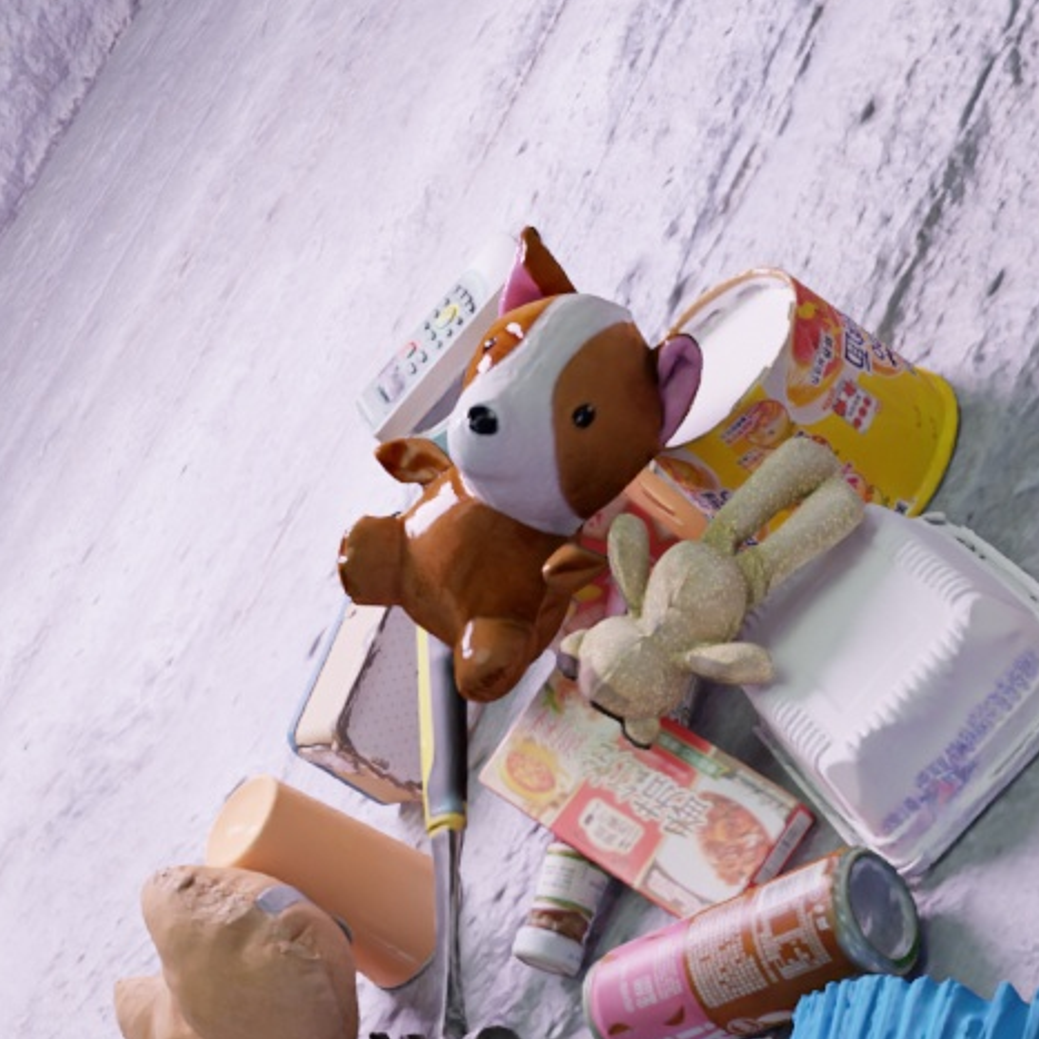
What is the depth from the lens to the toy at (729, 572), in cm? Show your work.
Opposite edges: (557, 668), (865, 504)
True size across the view ~ 15.6 cm
Size in the image = sqrt((865 - 557)**2 + (668 - 504)**2) = 349 px
Focal length ~ 2040 px
Distance = focal length * true size / size in the image = 2040 * 15.6 / 349 = 91.2 cm
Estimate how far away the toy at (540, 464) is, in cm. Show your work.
Opposite edges: (699, 346), (458, 693)
True size across the view ~ 19.9 cm
Size in the image = sqrt((699 - 458)**2 + (693 - 346)**2) = 422 px
Distance = focal length * true size / size in the image = 2040 * 19.9 / 422 = 96.2 cm
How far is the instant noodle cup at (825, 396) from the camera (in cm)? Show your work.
Opposite edges: (659, 454), (954, 452)
True size across the view ~ 14.5 cm
Size in the image = sqrt((954 - 659)**2 + (454 - 452)**2) = 295 px
Distance = focal length * true size / size in the image = 2040 * 14.5 / 295 = 100.3 cm
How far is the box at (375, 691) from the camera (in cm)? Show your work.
Opposite edges: (405, 612), (345, 784)
True size across the view ~ 10.7 cm
Size in the image = sqrt((405 - 345)**2 + (784 - 612)**2) = 182 px
Distance = focal length * true size / size in the image = 2040 * 10.7 / 182 = 119.9 cm
